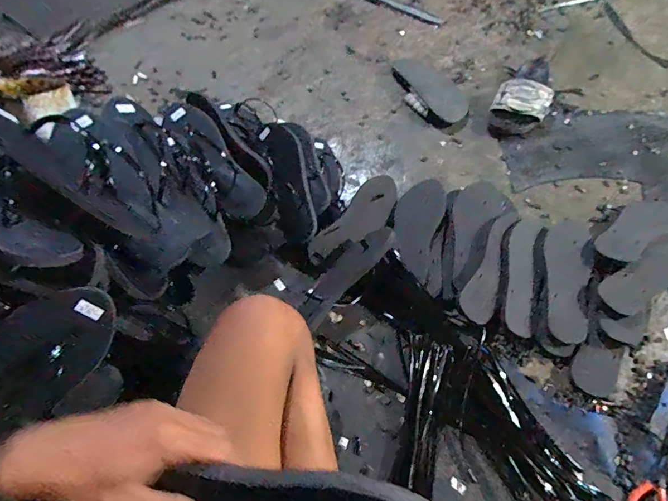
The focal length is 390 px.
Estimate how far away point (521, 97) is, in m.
0.873
